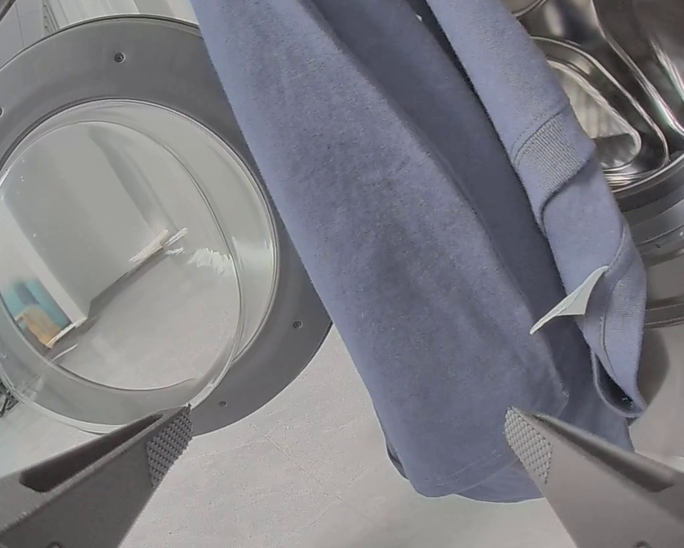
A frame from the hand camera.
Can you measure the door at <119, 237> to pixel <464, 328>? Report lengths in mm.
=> 309 mm
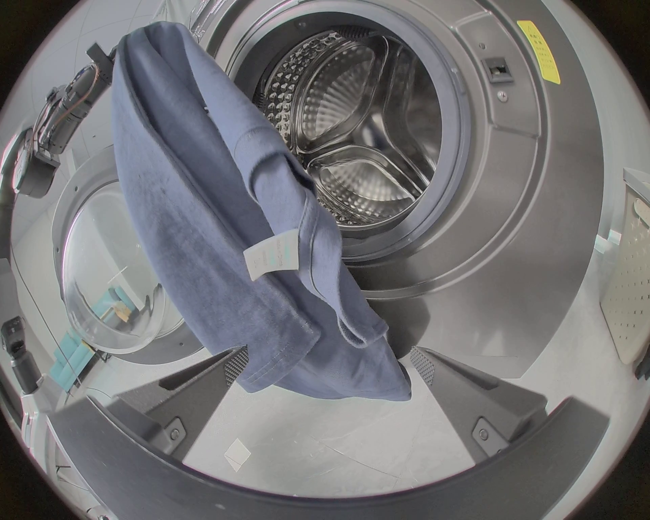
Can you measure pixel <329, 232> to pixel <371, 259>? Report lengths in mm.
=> 127 mm
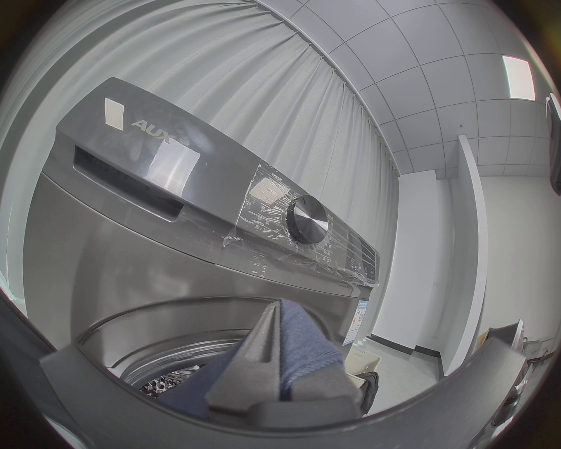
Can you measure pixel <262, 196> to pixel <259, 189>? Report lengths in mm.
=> 8 mm
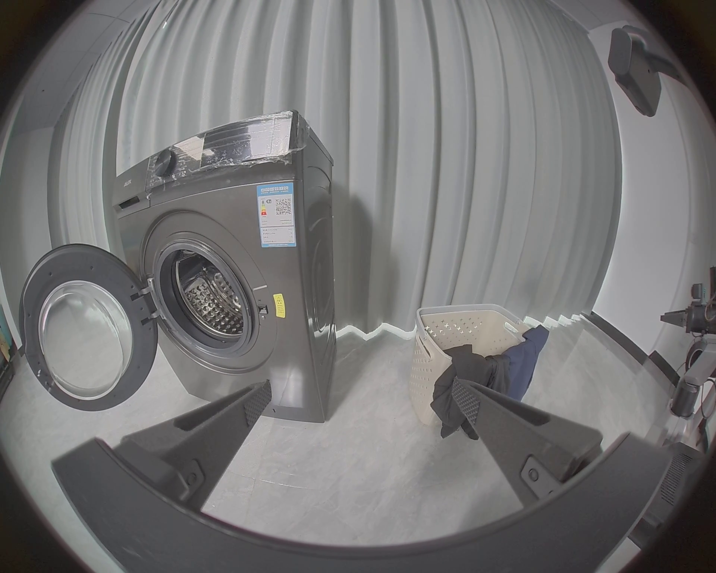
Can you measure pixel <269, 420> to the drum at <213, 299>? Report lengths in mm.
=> 510 mm
